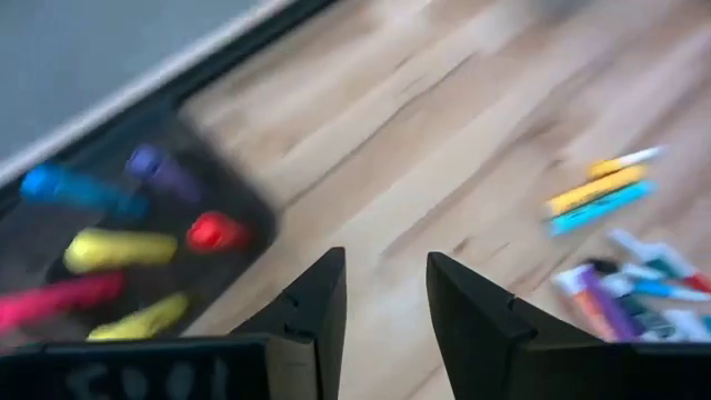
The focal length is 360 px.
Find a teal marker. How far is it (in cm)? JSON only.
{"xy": [583, 216], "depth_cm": 37.0}
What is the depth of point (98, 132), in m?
0.31
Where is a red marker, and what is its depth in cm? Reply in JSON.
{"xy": [28, 306], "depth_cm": 21.3}
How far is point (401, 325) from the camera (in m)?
0.34
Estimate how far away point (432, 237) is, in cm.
36.0
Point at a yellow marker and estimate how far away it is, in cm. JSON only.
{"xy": [139, 326], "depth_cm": 23.2}
